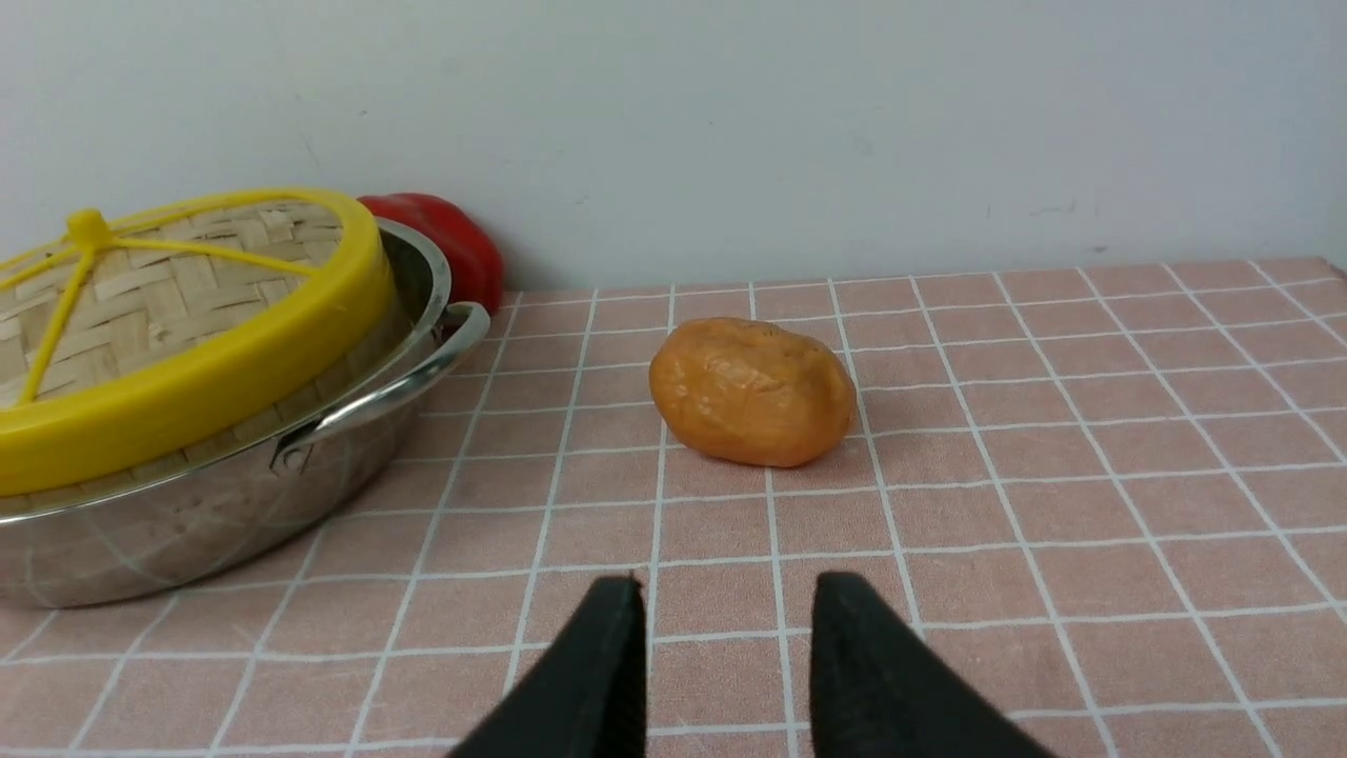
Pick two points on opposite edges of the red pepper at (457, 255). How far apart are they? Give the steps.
Actual span: about 8.1 cm
Edges: (400, 193), (500, 301)
Span in pixels = sqrt((500 - 400)^2 + (301 - 193)^2) = 147 px
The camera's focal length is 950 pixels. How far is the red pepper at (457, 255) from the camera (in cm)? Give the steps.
Depth = focal length * actual span / span in pixels = 950 * 8.1 / 147 = 52.3 cm
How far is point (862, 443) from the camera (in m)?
0.426
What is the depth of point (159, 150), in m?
0.555
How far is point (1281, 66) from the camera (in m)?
0.493
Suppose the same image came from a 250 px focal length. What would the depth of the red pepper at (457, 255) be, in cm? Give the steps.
Depth = focal length * actual span / span in pixels = 250 * 8.1 / 147 = 13.8 cm
